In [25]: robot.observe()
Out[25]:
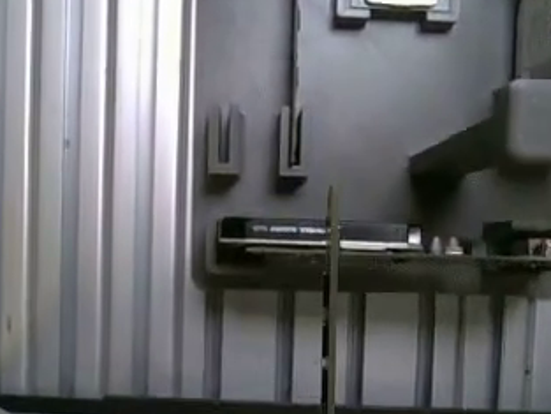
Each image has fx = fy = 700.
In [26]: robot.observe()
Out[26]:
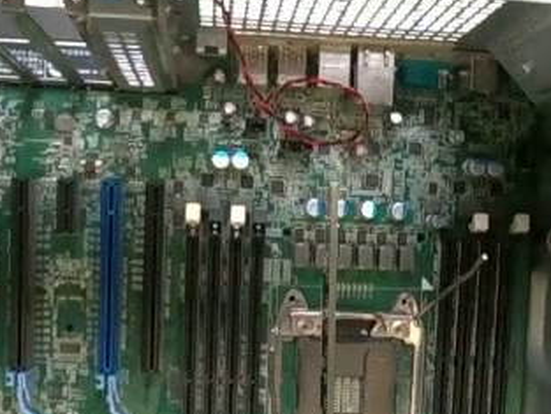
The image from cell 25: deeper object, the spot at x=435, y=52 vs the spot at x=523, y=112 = spot at x=435, y=52
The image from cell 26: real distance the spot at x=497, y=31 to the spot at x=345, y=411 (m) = 0.186
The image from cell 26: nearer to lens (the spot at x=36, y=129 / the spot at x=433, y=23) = spot at x=433, y=23
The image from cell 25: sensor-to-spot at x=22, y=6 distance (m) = 0.385
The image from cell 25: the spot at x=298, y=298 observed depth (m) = 0.382
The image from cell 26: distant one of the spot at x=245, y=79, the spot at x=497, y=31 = spot at x=245, y=79
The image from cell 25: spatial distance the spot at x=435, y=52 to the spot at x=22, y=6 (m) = 0.224
